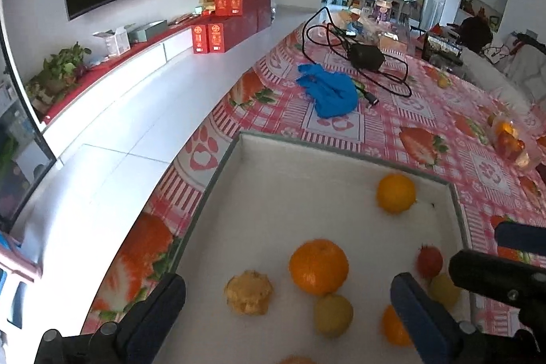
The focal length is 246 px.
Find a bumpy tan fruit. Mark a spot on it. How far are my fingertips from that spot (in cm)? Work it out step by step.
Where the fingertips would meet: pixel (286, 269), depth ≈ 13.1 cm
Bumpy tan fruit: pixel (249, 292), depth ≈ 13.8 cm
Ahead = object depth - fingertip depth = 13.8 - 13.1 = 0.7 cm
Right of the fingertips ≈ -2.2 cm
Down from the fingertips ≈ 1.7 cm
Total distance = √(ahead² + right² + down²) = √(0.7² + (-2.2)² + 1.7²) = 2.9 cm
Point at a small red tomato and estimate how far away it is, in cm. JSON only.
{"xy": [429, 260], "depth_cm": 16.6}
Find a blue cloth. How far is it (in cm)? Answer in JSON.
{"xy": [329, 91], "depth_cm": 32.1}
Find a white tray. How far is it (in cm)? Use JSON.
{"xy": [293, 188], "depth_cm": 21.6}
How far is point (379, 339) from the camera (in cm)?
14.3
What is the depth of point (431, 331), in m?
0.065
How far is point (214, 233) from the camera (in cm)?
18.4
